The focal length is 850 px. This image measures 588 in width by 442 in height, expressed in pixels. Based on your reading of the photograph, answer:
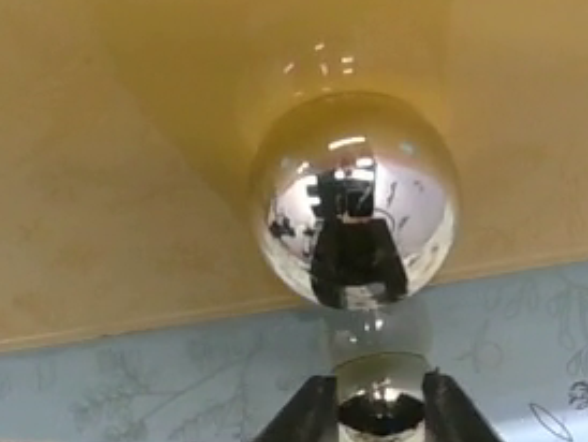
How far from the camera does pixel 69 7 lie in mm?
103

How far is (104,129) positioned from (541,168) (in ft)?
0.206

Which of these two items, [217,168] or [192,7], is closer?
[192,7]

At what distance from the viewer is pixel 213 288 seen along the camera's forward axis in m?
0.146

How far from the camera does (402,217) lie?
11.0 cm

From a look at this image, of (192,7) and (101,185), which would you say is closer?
(192,7)

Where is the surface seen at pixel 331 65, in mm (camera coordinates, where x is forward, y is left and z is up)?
(109, -5, 20)

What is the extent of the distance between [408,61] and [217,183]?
0.034 metres

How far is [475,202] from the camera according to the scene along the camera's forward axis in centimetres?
12.9

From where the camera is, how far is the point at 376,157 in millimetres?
108

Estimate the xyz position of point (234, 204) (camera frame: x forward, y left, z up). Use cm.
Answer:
(12.9, 0.9, 0.2)

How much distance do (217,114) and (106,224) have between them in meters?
0.029

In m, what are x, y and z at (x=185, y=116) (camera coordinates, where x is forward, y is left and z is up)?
(0.115, 0.014, 0.014)

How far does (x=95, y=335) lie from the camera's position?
15.6 cm

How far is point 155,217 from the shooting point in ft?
0.430

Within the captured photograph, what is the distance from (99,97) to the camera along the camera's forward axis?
11.2cm

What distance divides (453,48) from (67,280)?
74mm

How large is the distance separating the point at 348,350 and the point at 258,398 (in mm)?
31

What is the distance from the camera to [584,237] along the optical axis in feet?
0.449
